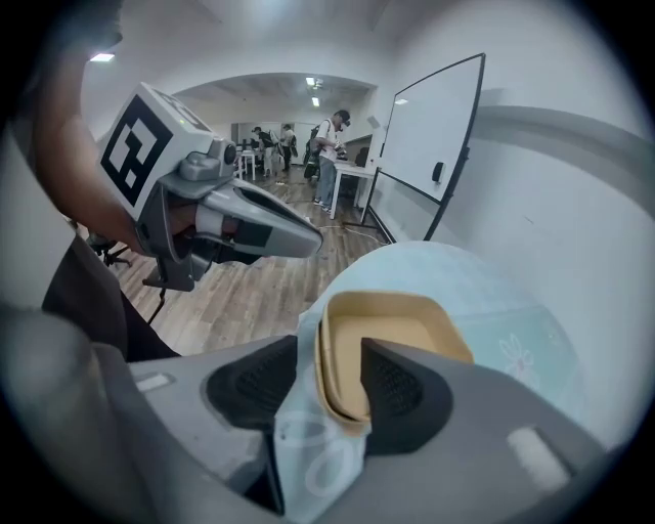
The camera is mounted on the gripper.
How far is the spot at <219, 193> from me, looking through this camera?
approximately 0.10 meters

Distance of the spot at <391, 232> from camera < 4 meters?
yes

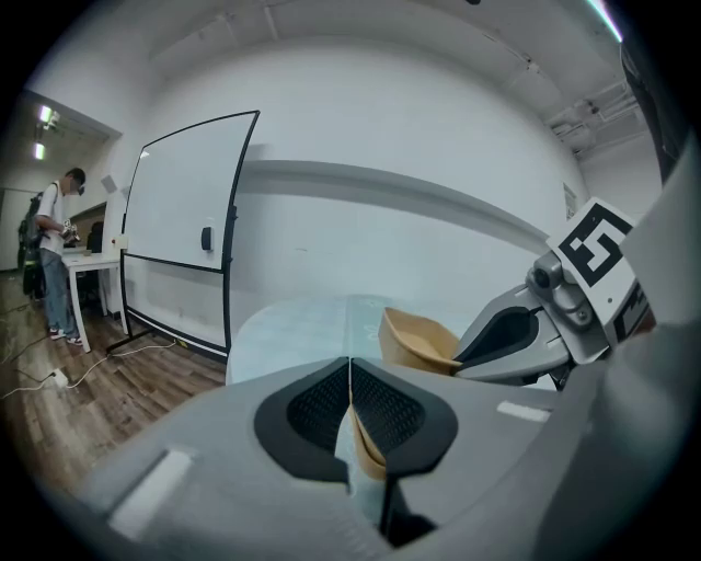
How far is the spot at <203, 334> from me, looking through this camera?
approximately 1.08 meters

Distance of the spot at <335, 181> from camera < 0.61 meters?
no

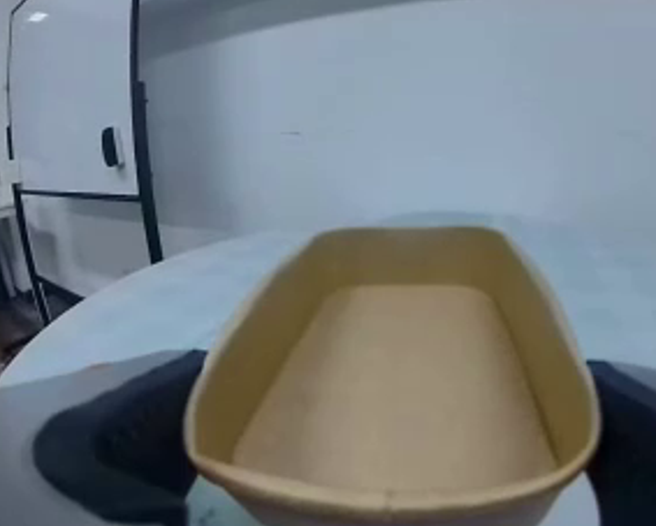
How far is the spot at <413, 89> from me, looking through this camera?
approximately 0.82 meters

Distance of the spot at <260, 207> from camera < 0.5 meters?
no

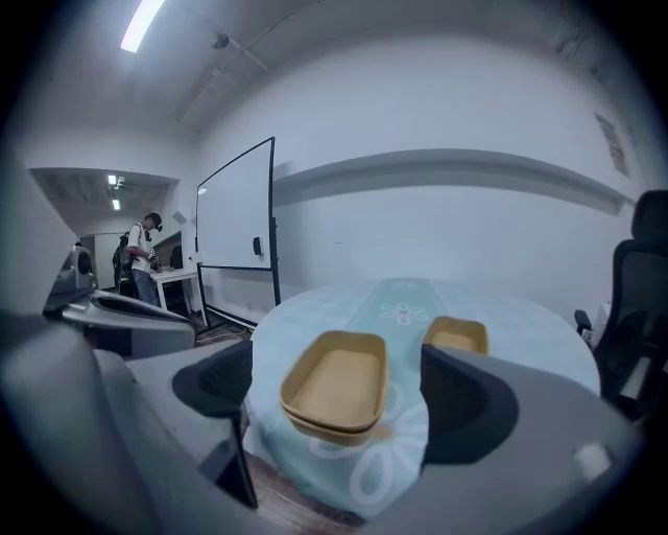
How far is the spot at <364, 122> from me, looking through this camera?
approximately 0.77 meters

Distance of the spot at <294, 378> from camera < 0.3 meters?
yes

